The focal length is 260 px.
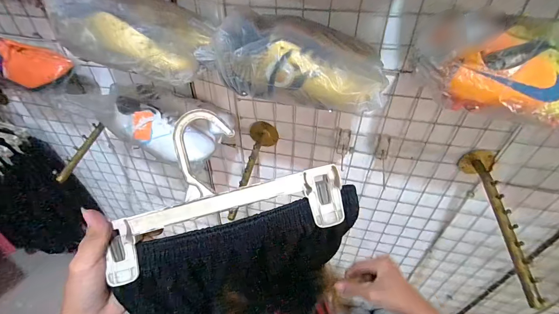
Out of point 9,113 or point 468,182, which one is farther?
point 9,113

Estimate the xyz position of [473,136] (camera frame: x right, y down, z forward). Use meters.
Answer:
(0.411, -0.043, 0.562)

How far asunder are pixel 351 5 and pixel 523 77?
27.6 centimetres

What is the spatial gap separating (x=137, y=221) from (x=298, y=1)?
43.7 cm

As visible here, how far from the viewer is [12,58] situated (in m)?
0.562

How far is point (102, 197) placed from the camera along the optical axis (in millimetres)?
1052

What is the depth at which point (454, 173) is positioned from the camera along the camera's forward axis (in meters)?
0.634

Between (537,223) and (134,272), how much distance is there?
0.885m

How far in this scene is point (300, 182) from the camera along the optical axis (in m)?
0.266

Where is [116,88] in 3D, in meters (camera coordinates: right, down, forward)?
(-0.404, -0.171, 0.656)

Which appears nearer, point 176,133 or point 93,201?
point 176,133

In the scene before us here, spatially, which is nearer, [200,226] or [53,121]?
[200,226]

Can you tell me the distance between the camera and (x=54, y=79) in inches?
22.56

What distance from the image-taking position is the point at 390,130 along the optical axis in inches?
23.52

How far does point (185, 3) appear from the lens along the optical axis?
509mm

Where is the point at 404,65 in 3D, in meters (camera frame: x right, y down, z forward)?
(0.238, -0.173, 0.502)

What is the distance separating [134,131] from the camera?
537mm

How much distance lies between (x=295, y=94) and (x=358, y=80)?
90mm

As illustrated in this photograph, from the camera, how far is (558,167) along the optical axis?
0.558 meters

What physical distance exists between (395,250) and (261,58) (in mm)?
792

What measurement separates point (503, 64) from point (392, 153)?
13.26 inches

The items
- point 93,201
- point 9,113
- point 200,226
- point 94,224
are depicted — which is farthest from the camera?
point 93,201

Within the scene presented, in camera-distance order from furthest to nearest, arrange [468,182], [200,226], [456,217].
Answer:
[456,217] → [468,182] → [200,226]
